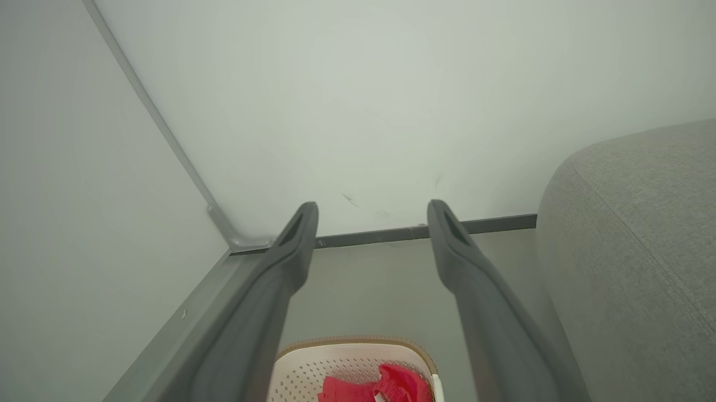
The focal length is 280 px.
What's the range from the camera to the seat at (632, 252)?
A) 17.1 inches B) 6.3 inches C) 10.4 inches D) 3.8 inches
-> C
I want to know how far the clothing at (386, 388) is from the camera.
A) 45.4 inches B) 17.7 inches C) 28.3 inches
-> B
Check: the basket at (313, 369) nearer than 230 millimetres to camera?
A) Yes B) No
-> B
